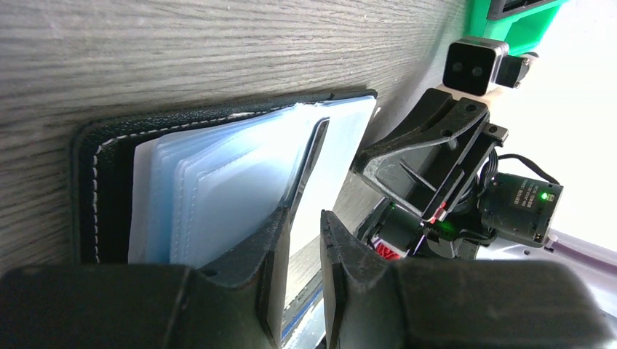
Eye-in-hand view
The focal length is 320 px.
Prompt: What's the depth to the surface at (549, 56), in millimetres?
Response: About 564 mm.

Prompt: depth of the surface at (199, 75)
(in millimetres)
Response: Estimated at 76 mm.

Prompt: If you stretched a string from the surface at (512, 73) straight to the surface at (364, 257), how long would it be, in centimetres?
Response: About 24.6 cm, straight-line.

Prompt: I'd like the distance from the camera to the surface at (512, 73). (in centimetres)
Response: The camera is 25.1 cm from the surface at (512, 73).

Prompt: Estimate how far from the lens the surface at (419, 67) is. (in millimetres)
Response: 272 mm, roughly.

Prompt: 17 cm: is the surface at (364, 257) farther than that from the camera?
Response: Nope

